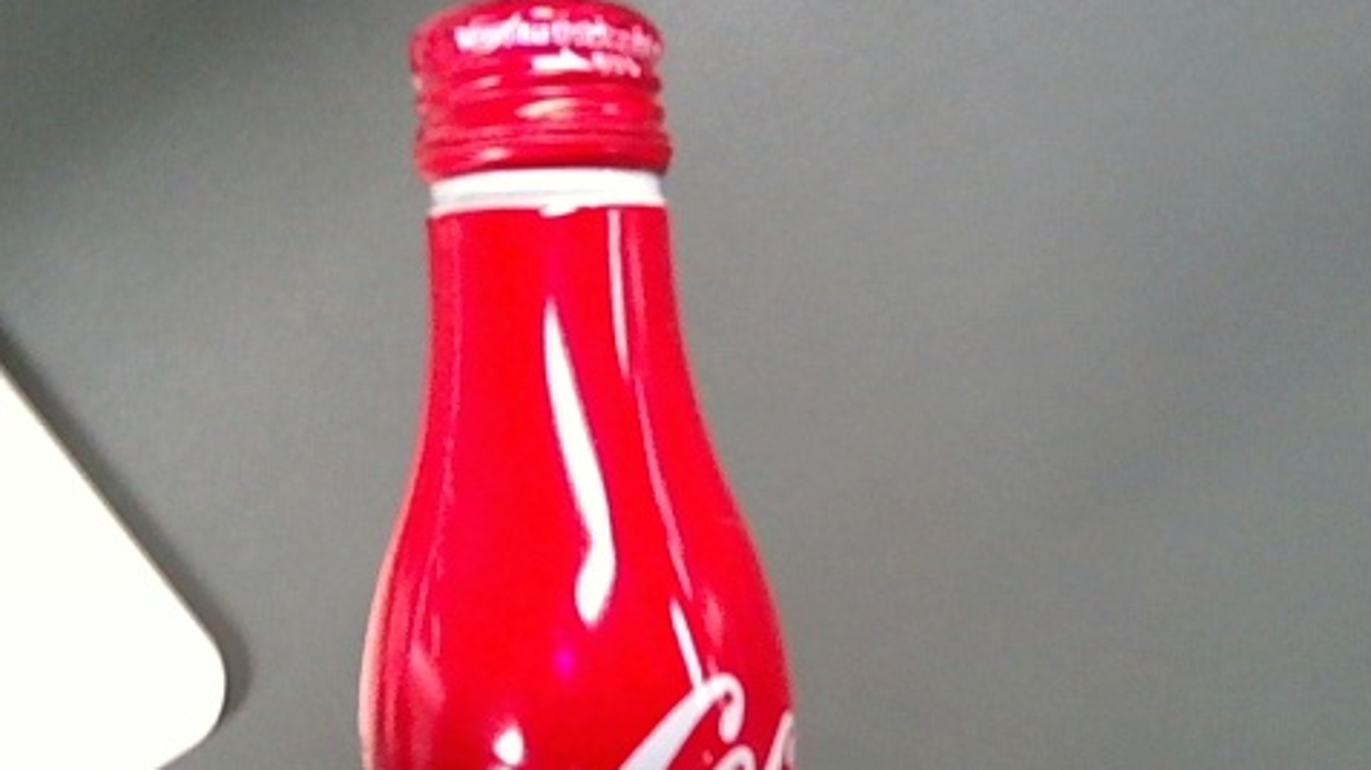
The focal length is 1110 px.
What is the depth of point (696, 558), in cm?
11.4
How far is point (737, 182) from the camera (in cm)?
47.9
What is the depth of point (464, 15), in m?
0.109
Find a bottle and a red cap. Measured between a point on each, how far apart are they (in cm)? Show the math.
Bottle: at (576, 685), depth ~ 10.7 cm
Red cap: at (533, 79), depth ~ 10.7 cm
Offset in the image plane ~ 5.9 cm
Depth offset = 10.7 - 10.7 = 0.0 cm
Straight-line distance = sqrt(offset in the image plane**2 + depth offset**2) = sqrt(5.9**2 + 0.0**2) = 5.9 cm
